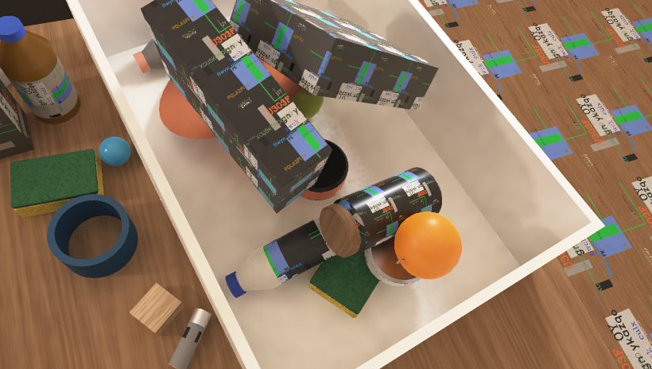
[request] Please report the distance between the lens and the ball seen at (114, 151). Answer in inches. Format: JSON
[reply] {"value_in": 26.4}
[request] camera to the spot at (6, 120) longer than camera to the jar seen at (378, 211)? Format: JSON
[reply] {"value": true}
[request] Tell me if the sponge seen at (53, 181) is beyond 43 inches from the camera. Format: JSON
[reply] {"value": false}
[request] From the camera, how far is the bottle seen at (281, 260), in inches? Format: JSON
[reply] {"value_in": 23.8}
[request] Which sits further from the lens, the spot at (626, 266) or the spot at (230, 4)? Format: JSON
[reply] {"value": "spot at (626, 266)"}
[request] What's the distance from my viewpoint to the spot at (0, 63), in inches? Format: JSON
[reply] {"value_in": 24.4}
